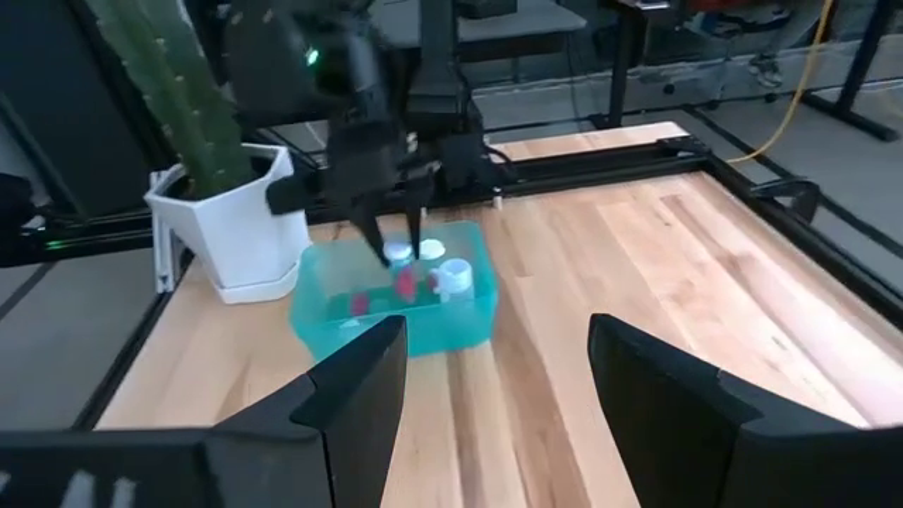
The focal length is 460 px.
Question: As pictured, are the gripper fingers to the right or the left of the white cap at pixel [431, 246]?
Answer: right

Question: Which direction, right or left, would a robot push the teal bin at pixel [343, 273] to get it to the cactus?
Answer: left

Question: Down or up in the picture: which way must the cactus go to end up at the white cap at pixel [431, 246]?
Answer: down

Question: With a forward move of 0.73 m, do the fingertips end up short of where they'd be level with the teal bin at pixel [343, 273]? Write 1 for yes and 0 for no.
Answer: 0

